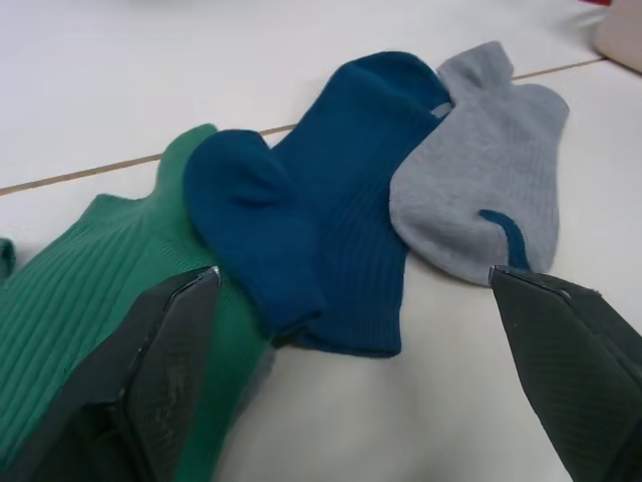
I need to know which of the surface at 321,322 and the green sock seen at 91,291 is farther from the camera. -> the surface at 321,322
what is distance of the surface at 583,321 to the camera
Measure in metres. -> ~0.068 m
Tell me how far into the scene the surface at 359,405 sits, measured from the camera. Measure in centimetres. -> ~12.9 cm
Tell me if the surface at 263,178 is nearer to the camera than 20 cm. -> yes
